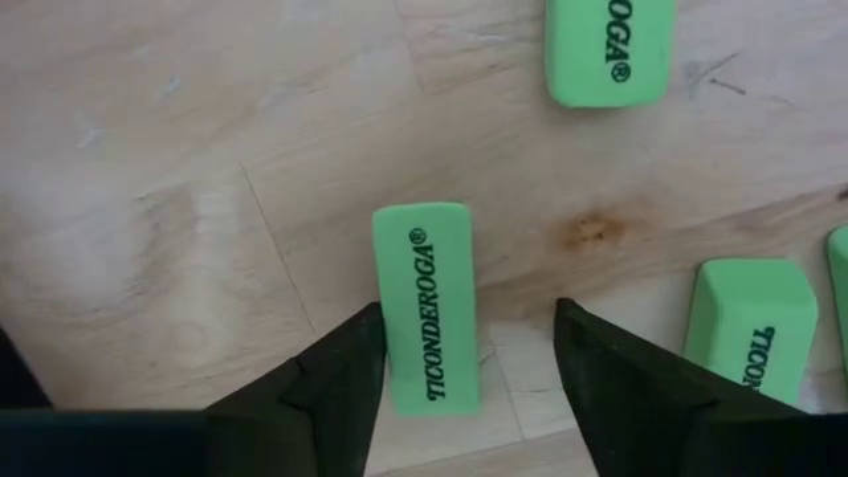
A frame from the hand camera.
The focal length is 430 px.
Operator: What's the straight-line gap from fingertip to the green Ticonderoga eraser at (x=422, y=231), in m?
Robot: 0.031 m
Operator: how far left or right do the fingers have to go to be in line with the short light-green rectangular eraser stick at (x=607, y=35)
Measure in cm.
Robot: Right 2.3 cm
